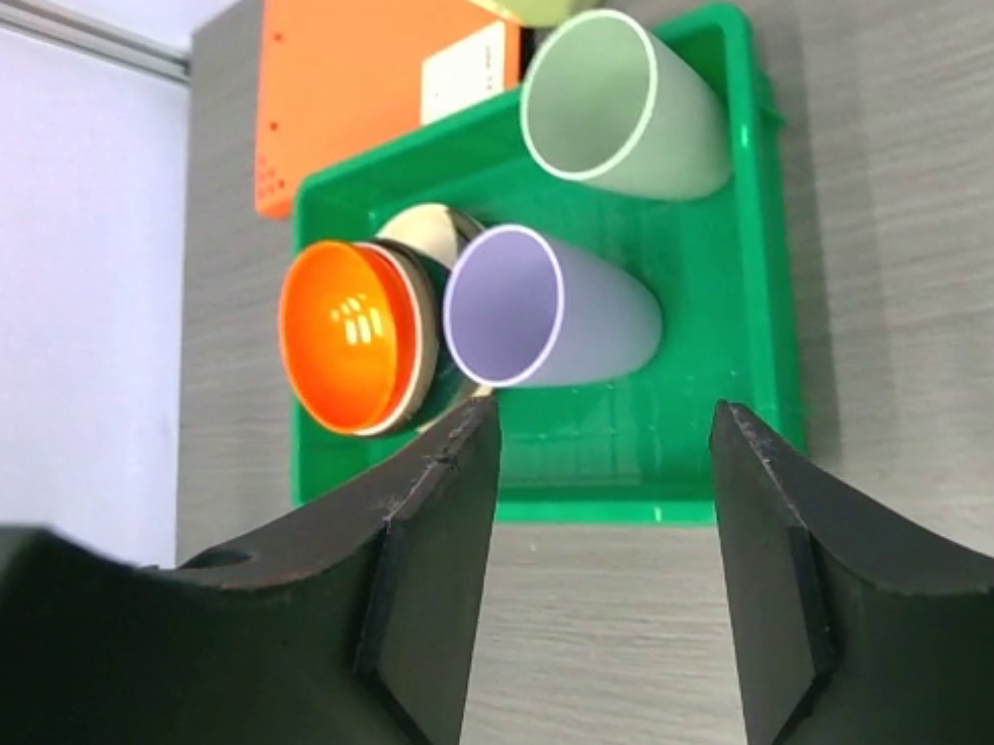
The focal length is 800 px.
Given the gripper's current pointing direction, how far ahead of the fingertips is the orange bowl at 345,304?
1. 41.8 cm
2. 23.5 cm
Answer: 2. 23.5 cm
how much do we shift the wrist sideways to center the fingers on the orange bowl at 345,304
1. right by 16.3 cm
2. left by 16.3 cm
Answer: 2. left by 16.3 cm
